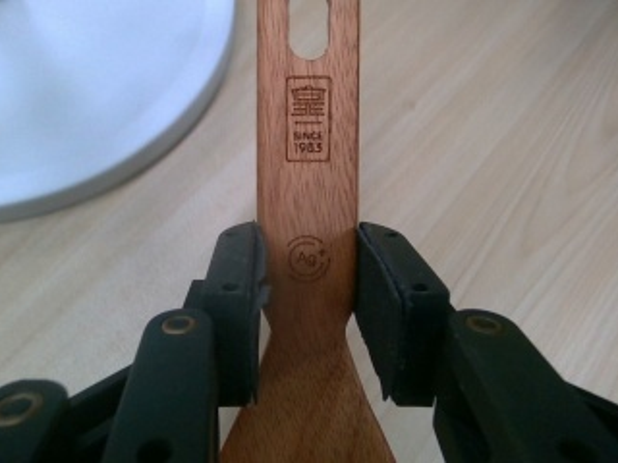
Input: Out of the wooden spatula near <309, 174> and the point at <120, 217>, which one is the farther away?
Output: The point at <120, 217>
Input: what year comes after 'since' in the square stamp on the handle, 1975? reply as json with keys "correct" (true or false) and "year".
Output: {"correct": false, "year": 1983}
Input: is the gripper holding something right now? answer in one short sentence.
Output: yes, it's holding a wooden utensil.
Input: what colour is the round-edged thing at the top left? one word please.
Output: white
